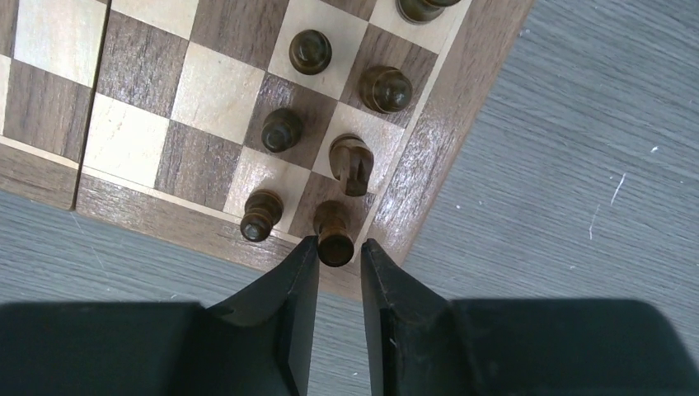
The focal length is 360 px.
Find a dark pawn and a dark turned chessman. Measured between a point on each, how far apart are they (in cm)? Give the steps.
Dark pawn: at (309, 49), depth ≈ 12.0 cm
Dark turned chessman: at (384, 84), depth ≈ 10.5 cm
Gap across the image ≈ 2.9 cm
Depth gap = 12.0 − 10.5 = 1.5 cm
Total distance = √(gap across the image² + depth gap²) = √(2.9² + 1.5²) = 3.3 cm
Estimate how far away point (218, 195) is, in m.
0.15
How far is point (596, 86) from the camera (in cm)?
16.9
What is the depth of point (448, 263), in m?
0.20
